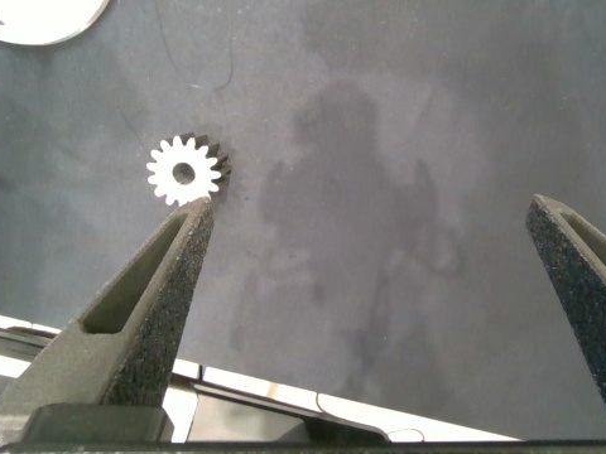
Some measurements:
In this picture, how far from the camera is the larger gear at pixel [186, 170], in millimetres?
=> 298 millimeters
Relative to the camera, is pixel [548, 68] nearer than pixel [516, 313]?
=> yes
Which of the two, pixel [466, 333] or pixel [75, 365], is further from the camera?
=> pixel [466, 333]
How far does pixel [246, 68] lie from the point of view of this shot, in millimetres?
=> 291 millimeters
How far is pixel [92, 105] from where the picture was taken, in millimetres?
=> 307 millimeters
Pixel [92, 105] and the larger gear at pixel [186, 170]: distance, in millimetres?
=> 85 millimeters
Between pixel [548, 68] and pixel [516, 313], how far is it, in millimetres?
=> 193 millimeters
